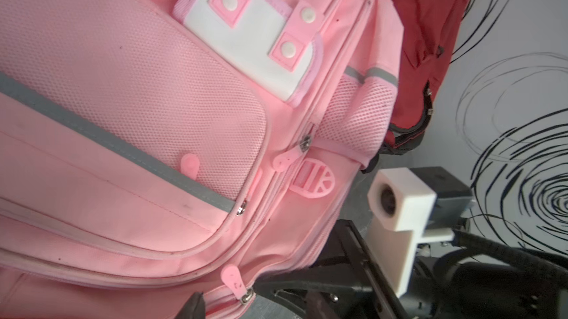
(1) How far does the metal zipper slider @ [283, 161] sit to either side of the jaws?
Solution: Right 2.3 cm.
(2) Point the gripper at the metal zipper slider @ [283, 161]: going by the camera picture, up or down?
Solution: Up.
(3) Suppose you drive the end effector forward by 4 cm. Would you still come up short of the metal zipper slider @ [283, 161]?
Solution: Yes.
